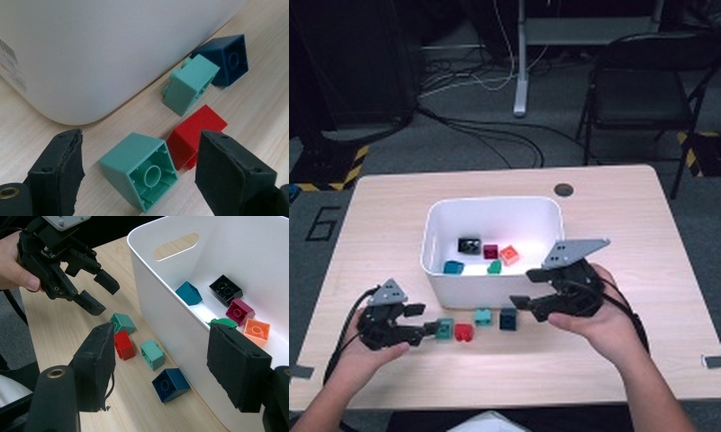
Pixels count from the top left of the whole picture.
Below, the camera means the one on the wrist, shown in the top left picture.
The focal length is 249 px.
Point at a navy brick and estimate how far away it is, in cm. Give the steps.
Position in the image: (226, 56)
Endpoints: (212, 39), (241, 76)
Size in pixels = sqrt((241 - 212)**2 + (76 - 39)**2) = 47 px
Physical size ~ 3.9 cm
Distance from the camera = focal length * physical size / size in pixels = 249 * 3.9 / 47 = 20.7 cm
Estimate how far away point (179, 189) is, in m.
0.162
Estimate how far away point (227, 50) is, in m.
0.200
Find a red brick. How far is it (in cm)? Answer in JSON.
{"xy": [192, 137], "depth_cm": 14.5}
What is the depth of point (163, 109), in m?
0.191
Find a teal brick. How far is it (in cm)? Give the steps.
Position in the image: (141, 169)
Endpoints: (118, 143), (166, 191)
Size in pixels = sqrt((166 - 118)**2 + (191 - 143)**2) = 68 px
Physical size ~ 4.1 cm
Distance from the camera = focal length * physical size / size in pixels = 249 * 4.1 / 68 = 15.0 cm
